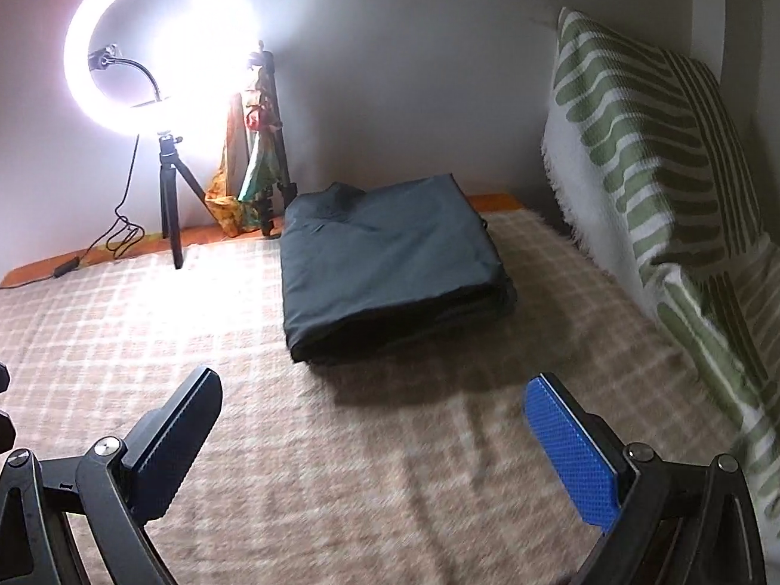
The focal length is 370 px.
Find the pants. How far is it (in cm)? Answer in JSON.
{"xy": [391, 261], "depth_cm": 39.4}
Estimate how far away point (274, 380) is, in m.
0.334
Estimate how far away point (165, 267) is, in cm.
51.1
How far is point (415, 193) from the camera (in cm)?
50.3
